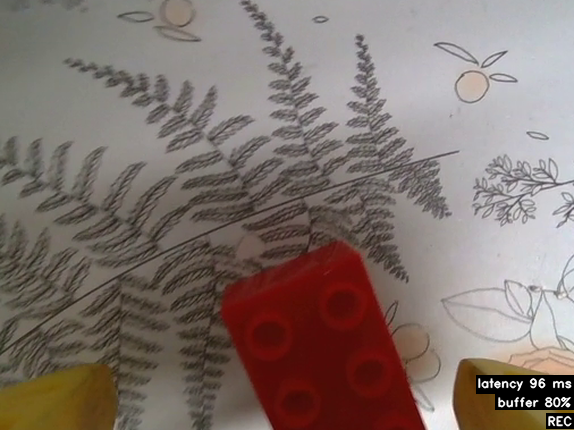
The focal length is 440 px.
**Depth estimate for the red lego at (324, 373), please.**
9.2 cm

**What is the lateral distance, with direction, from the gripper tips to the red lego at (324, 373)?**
right: 0.8 cm

